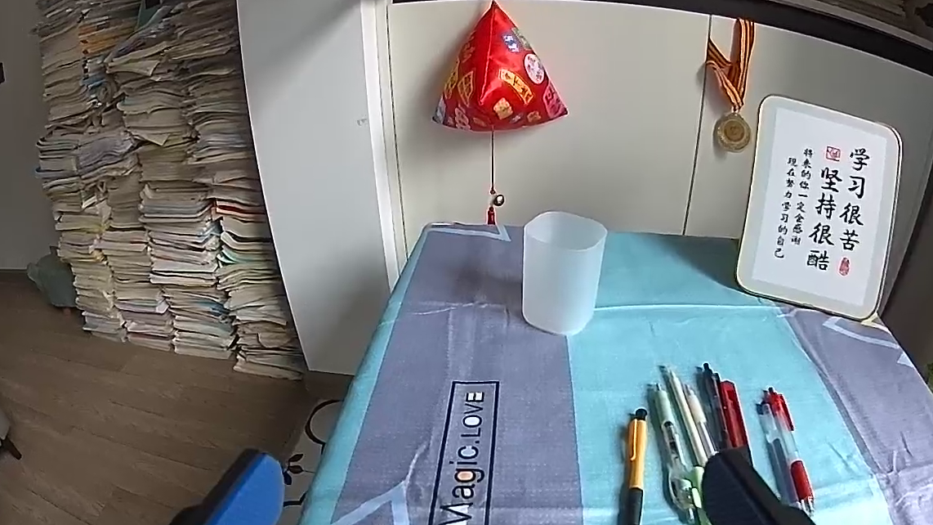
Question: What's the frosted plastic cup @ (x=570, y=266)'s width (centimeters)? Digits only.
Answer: 7.0

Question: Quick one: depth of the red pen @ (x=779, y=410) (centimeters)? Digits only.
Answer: 37.6

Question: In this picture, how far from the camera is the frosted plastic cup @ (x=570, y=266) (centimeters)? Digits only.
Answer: 43.3

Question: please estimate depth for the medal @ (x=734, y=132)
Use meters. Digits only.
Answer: 0.742

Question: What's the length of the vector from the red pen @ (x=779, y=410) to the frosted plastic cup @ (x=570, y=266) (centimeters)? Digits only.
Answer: 22.4

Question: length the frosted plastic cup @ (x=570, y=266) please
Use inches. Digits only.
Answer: 4.5

